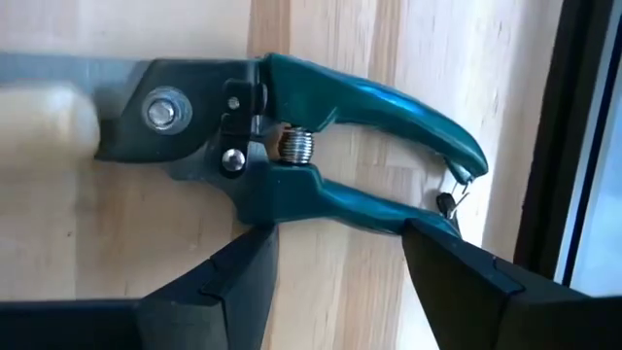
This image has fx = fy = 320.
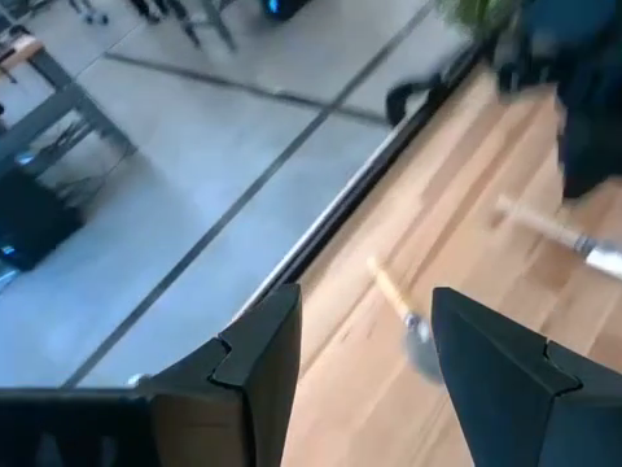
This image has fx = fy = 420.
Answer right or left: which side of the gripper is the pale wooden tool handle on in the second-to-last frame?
Left

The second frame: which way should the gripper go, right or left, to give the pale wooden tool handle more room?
Left

